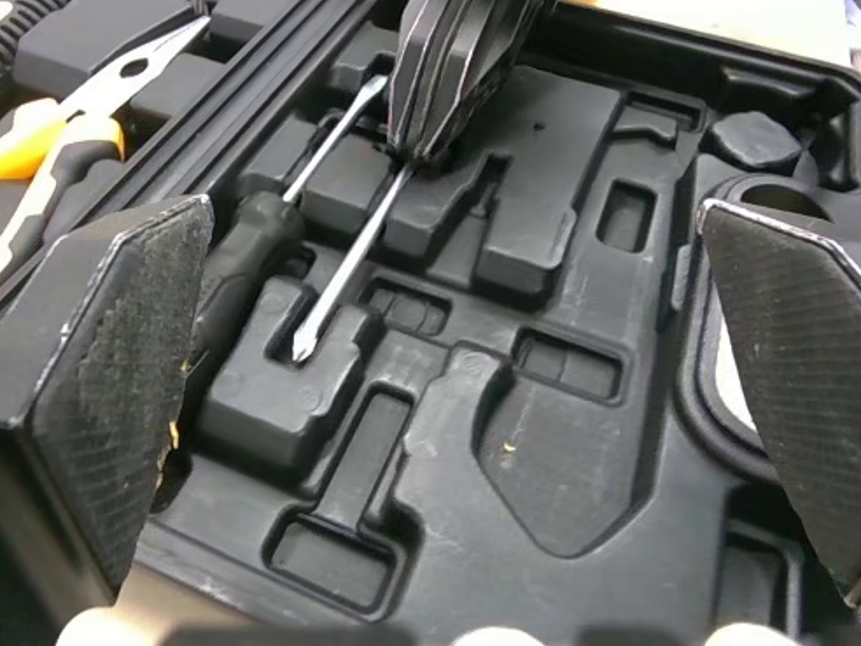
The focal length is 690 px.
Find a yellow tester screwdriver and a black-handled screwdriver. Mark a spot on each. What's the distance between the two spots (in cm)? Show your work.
Yellow tester screwdriver: pixel (86, 139), depth ~ 19.5 cm
Black-handled screwdriver: pixel (266, 233), depth ~ 18.5 cm
Gap in the image plane ~ 6.1 cm
Depth gap = 19.5 - 18.5 = 1.0 cm
Total distance = sqrt(gap in the image plane**2 + depth gap**2) = sqrt(6.1**2 + 1.0**2) = 6.2 cm
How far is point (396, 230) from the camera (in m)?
0.197
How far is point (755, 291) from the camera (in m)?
0.087
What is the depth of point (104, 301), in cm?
6.6
